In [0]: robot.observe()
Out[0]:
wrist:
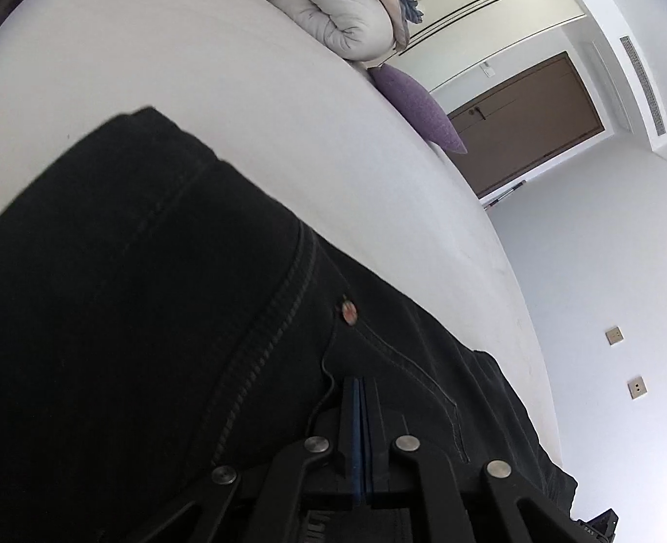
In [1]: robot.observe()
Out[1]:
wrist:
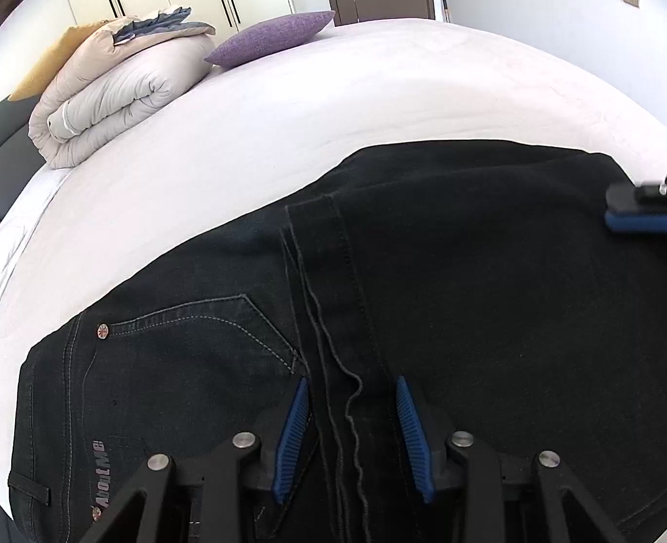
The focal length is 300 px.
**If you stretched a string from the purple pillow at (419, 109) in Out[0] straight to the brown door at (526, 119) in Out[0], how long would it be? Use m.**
It comes to 2.24 m.

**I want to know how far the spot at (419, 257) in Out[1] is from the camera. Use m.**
The camera is 0.15 m from the spot at (419, 257) in Out[1].

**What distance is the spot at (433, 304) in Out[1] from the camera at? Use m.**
Maybe 0.14 m.

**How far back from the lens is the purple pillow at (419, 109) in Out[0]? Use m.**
I'd estimate 0.89 m.

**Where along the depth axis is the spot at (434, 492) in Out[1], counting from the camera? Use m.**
0.06 m from the camera.

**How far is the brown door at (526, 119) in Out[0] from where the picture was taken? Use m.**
The camera is 2.21 m from the brown door at (526, 119) in Out[0].

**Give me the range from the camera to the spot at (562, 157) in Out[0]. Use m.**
2.26 m.

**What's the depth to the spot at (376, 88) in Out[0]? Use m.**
Roughly 0.90 m from the viewpoint.

